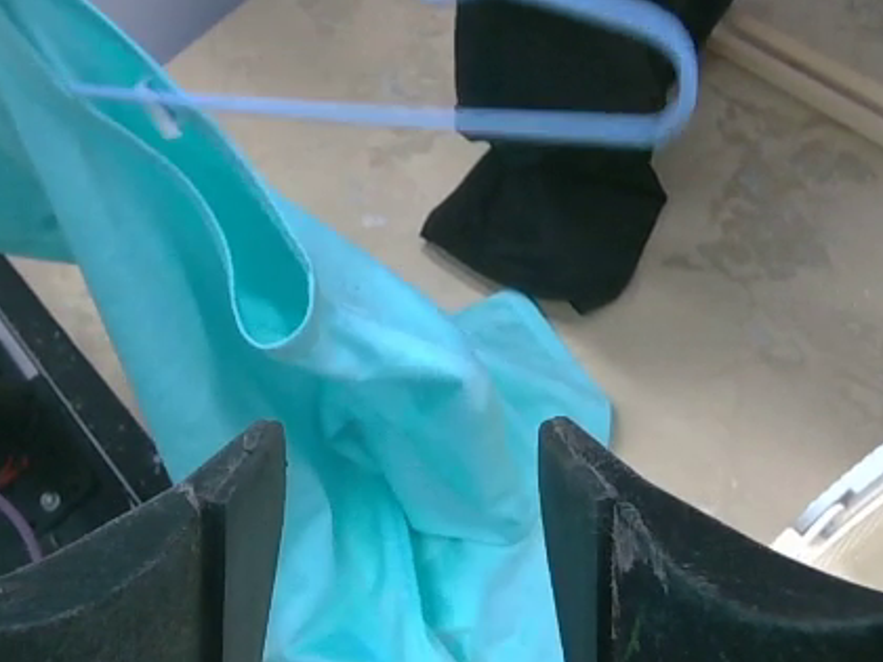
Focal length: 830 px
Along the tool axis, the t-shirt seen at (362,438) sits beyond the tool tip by 191 millimetres.
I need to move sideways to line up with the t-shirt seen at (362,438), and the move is 32 millimetres left.
